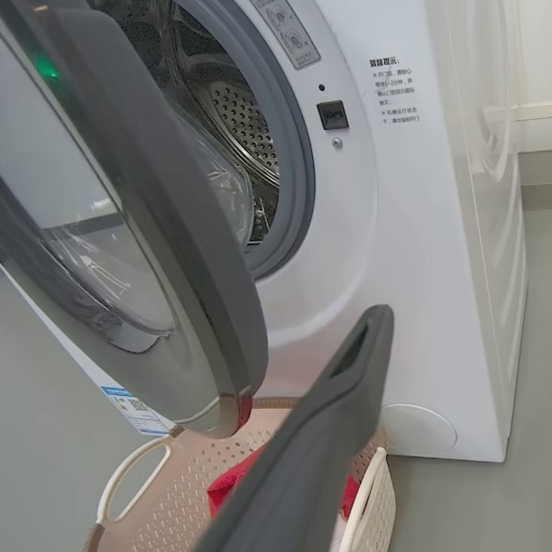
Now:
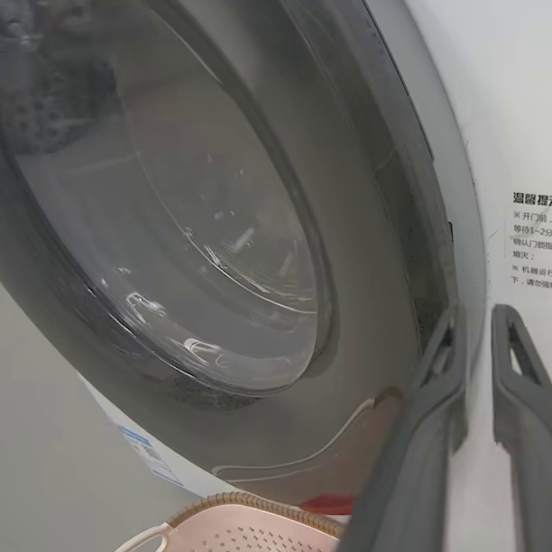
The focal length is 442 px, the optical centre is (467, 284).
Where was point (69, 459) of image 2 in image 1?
[61, 442]
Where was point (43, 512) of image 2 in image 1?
[47, 483]
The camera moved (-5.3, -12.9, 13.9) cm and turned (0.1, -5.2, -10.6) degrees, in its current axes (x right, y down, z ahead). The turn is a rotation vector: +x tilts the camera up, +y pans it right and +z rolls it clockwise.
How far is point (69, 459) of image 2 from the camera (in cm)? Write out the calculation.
Match in image 1: (61, 442)
Lens distortion: too large to triangulate
Estimated depth ~ 67.8 cm
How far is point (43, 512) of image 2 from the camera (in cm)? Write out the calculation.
Match in image 1: (47, 483)
Lens distortion: too large to triangulate
Estimated depth ~ 60.0 cm
